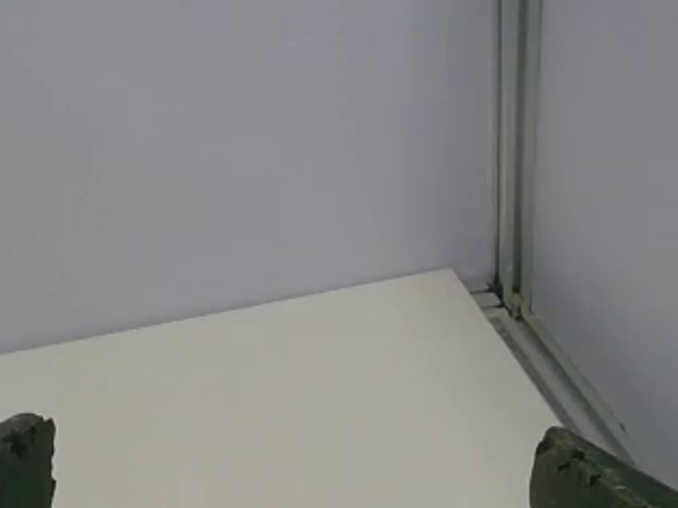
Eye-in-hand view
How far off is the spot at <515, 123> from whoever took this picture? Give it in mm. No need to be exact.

Measured from the camera, the spot at <515, 123> is 748 millimeters away.

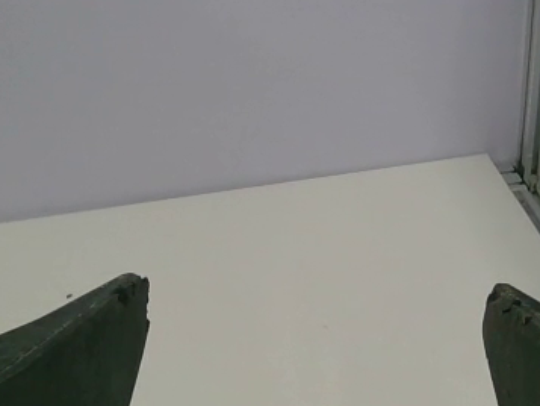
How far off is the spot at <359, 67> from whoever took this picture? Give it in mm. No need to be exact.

Measured from the camera, the spot at <359, 67> is 711 millimeters away.

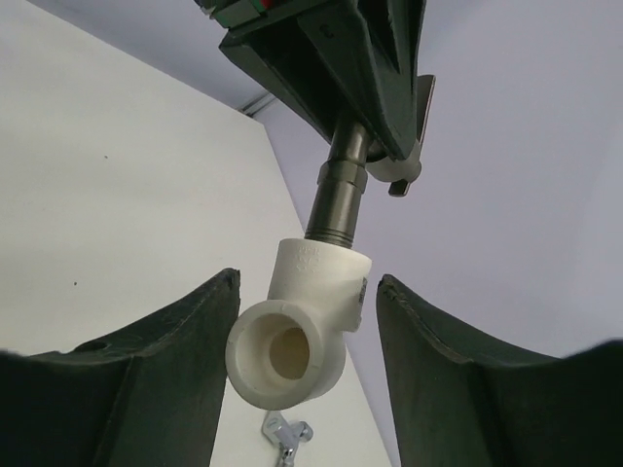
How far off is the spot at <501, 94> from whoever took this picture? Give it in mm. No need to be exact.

Measured from the camera, the spot at <501, 94> is 663 millimeters away.

